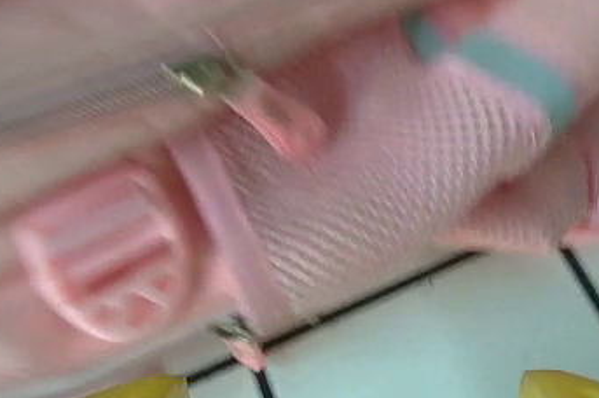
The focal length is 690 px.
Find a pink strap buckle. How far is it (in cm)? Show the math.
Position in the image: (102, 250)
Opposite edges: (74, 187), (146, 331)
Size in the image = sqrt((146 - 74)^2 + (331 - 187)^2) = 161 px
Physical size ≈ 3.7 cm
Depth = focal length * physical size / size in the image = 690 * 3.7 / 161 = 15.9 cm
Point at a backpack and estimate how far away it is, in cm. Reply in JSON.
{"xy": [175, 25], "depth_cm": 15.7}
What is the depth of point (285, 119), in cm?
16.7
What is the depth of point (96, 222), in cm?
15.8
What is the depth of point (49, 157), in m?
0.152
